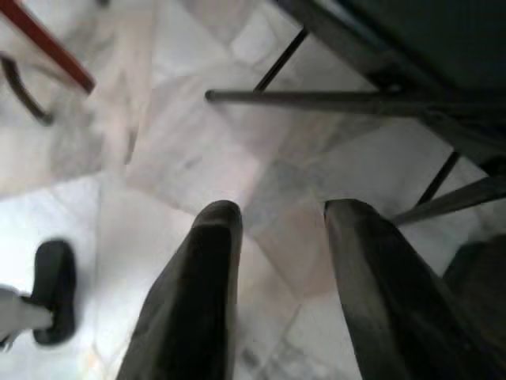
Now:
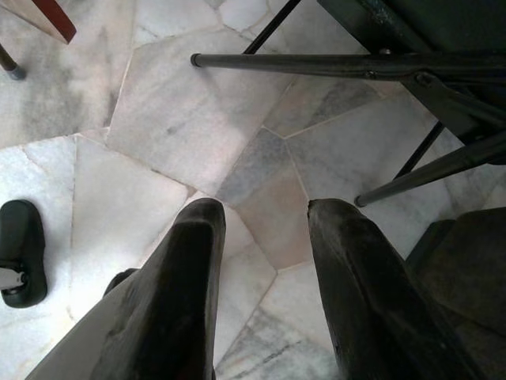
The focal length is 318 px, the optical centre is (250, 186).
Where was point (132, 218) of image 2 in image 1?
[154, 253]
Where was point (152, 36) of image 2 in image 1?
[168, 76]
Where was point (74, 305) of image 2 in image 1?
[99, 342]
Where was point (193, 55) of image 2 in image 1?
[207, 92]
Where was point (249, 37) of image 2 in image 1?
[261, 70]
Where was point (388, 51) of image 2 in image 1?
[398, 88]
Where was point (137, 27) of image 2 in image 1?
[154, 69]
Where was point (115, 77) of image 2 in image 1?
[134, 117]
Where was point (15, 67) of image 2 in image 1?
[43, 115]
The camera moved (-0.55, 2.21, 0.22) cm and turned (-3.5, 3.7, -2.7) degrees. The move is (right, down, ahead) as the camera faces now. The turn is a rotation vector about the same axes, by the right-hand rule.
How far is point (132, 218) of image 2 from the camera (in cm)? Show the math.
Match in image 1: (154, 253)
Lens distortion: small
Without the rotation = (154, 253) rotated by (3.5, -3.7, 2.7) degrees = (130, 229)
Shift in y = 229 - 218 = 11 px
Pixels from centre = 229 - 186 = 43 px
Depth = (focal length * move down - pixels from centre * move ahead) / shift = (318 * 2.21 - 43 * 0.22) / 11 = (702.78 - 9.46) / 11 = 693.32 / 11 = 63.0 cm
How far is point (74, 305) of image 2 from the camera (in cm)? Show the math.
Match in image 1: (99, 342)
Lens distortion: small
Without the rotation = (99, 342) rotated by (3.5, -3.7, 2.7) degrees = (71, 316)
Shift in y = 316 - 305 = 11 px
Pixels from centre = 316 - 186 = 130 px
Depth = (focal length * move down - pixels from centre * move ahead) / shift = (318 * 2.21 - 130 * 0.22) / 11 = (702.78 - 28.6) / 11 = 674.18 / 11 = 61.3 cm
